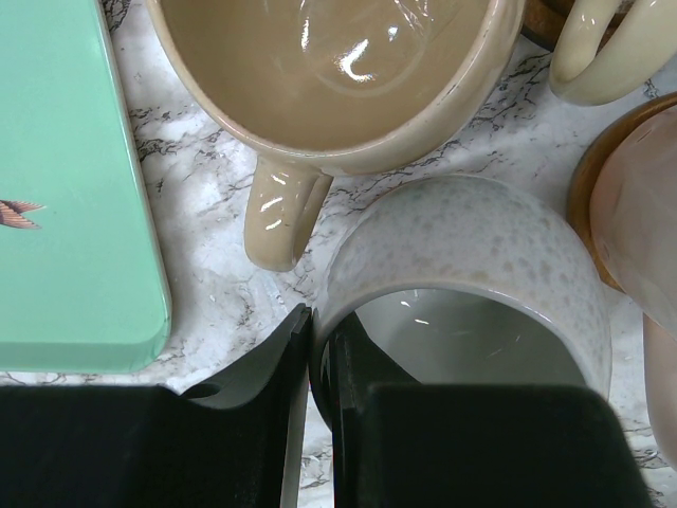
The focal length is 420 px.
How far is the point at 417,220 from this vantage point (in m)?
0.119

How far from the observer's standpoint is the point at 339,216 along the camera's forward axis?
0.677 feet

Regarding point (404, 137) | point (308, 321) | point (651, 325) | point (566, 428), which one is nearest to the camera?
point (566, 428)

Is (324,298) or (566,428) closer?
(566,428)

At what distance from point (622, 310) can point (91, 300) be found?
0.290 metres

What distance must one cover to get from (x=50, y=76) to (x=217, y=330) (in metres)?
0.156

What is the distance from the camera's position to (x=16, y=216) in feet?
0.774

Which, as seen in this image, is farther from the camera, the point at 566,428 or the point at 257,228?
the point at 257,228

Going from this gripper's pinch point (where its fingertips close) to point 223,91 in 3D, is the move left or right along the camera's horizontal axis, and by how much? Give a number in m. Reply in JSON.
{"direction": "left", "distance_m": 0.025}

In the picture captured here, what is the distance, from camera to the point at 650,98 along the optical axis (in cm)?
16.6

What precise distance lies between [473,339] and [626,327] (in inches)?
3.39

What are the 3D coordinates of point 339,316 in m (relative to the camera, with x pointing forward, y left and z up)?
(0.115, 0.001, -0.016)

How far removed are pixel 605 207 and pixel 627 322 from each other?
0.080m

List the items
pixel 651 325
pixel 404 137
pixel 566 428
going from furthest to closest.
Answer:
1. pixel 651 325
2. pixel 404 137
3. pixel 566 428

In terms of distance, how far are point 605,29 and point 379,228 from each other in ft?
0.331

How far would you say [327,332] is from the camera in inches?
4.70

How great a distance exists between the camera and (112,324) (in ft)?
0.822

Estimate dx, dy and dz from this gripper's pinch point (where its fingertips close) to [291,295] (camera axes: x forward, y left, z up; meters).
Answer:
(0.077, 0.021, -0.001)

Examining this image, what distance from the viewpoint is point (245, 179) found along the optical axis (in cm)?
20.9

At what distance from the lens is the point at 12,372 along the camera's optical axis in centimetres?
26.7

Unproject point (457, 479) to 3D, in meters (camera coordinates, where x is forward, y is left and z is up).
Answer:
(0.029, -0.008, -0.016)

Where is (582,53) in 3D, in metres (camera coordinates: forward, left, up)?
(0.130, -0.076, 0.065)

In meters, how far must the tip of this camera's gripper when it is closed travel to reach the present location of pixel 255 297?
0.091

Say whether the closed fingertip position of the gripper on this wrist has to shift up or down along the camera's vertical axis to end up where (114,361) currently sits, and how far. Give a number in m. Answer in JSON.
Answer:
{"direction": "down", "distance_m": 0.042}

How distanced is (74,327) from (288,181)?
216mm

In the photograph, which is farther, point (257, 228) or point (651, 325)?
point (651, 325)

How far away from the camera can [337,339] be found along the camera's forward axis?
0.104 metres
